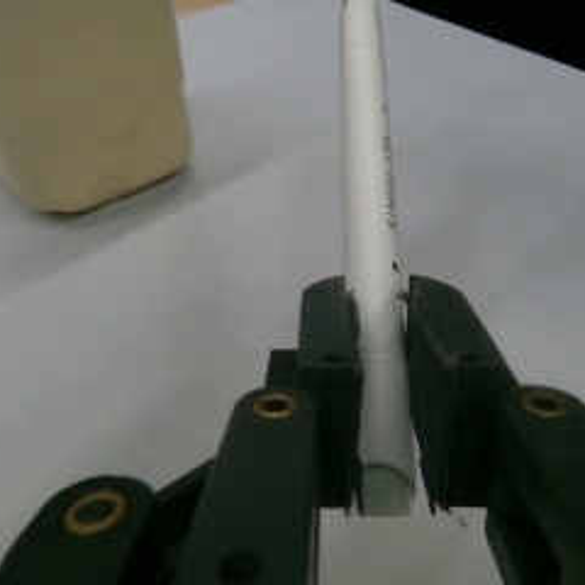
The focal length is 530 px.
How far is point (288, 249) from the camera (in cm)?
22.7
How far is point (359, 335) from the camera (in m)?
0.096
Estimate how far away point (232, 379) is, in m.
0.181
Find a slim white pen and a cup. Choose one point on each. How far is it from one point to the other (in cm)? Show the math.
Slim white pen: at (383, 447), depth ≈ 8.4 cm
Cup: at (64, 67), depth ≈ 18.9 cm
Gap in the image plane ≈ 14.7 cm
Depth gap = 18.9 − 8.4 = 10.5 cm
Distance = √(gap in the image plane² + depth gap²) = √(14.7² + 10.5²) = 18.1 cm
